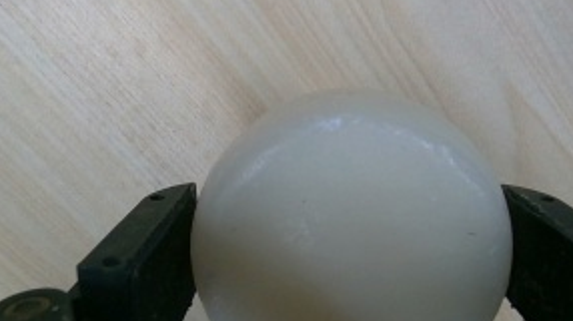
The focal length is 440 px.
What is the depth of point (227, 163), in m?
0.08
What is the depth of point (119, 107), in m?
0.15
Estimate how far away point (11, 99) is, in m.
0.15
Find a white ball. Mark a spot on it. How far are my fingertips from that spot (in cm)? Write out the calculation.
Where the fingertips would meet: pixel (342, 209), depth ≈ 11.2 cm
White ball: pixel (351, 247), depth ≈ 7.8 cm
Forward = object depth − fingertip depth = 7.8 − 11.2 = -3.4 cm
Right of the fingertips ≈ -0.1 cm
Down from the fingertips ≈ 0.5 cm
Straight-line distance = √(forward² + right² + down²) = √((-3.4)² + (-0.1)² + 0.5²) = 3.4 cm
